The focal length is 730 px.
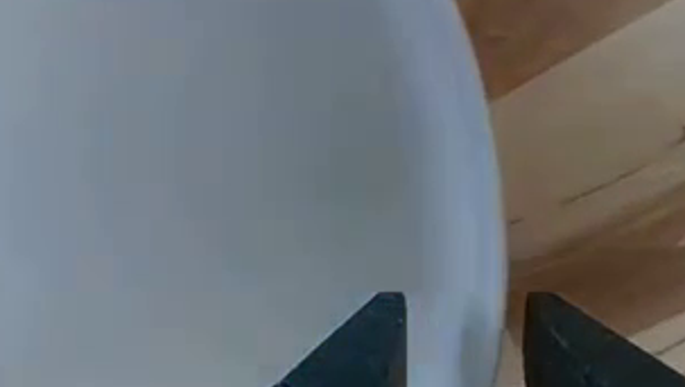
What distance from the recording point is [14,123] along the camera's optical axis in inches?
5.04

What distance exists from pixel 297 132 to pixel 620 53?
51 millimetres

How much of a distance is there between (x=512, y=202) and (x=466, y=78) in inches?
0.83

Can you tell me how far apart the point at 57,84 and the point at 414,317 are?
0.070 metres

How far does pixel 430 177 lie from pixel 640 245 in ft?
0.113

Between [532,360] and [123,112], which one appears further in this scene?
[123,112]

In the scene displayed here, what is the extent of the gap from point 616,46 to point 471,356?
52mm

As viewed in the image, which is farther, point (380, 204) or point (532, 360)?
point (380, 204)

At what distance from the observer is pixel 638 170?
0.108m

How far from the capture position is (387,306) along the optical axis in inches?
3.87

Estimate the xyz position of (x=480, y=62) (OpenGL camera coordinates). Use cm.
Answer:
(2.1, 2.0, -11.0)

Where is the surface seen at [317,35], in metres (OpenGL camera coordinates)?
(-0.003, 0.024, -0.113)

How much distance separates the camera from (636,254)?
0.364 feet

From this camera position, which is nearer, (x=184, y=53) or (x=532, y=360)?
(x=532, y=360)

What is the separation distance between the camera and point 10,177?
0.131 metres

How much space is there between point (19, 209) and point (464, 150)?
0.078 metres

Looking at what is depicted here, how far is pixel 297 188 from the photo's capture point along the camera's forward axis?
0.393 feet

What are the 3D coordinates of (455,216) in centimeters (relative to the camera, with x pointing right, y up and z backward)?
(1.8, -0.3, -11.1)

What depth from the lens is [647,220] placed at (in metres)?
0.109

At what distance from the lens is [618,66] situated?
0.346 ft

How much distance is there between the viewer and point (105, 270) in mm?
132
